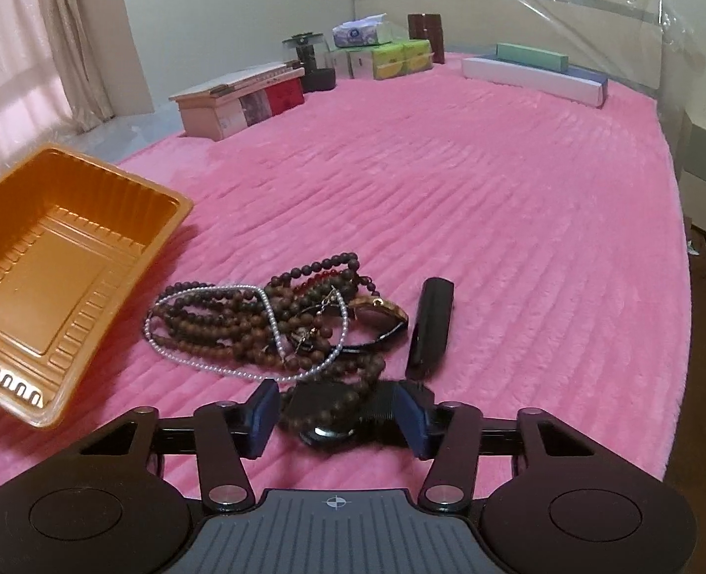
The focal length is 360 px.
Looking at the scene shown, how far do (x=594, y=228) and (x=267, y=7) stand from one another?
1.697 m

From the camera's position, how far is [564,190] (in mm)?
351

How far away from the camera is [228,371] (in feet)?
0.719

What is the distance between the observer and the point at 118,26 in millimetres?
975

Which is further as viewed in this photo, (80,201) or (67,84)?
(67,84)

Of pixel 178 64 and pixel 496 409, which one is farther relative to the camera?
pixel 178 64

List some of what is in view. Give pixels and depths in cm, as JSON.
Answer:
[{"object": "gold-cased watch", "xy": [380, 308], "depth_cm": 22.3}, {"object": "pink ribbed bed cover", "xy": [484, 204], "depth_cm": 33.9}, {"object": "dark jar", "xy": [309, 57], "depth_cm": 76.6}, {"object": "black oblong case", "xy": [430, 323], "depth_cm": 22.1}, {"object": "tray", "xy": [40, 279], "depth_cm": 26.5}, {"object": "wooden box", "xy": [233, 96], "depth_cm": 59.5}]

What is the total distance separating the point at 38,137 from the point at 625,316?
2299 mm

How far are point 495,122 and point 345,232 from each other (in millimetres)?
378

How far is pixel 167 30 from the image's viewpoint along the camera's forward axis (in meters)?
1.039

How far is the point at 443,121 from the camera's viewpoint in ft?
1.755

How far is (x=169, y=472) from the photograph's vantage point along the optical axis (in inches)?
6.63

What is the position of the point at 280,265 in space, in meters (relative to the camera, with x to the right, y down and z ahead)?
(-0.059, -0.018, 0.298)

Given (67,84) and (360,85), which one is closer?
(360,85)

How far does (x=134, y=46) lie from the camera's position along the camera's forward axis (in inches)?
39.11

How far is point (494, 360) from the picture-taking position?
8.27 inches

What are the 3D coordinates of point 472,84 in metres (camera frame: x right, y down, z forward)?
(0.283, -0.475, 0.741)

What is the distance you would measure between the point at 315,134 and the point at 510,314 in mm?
433
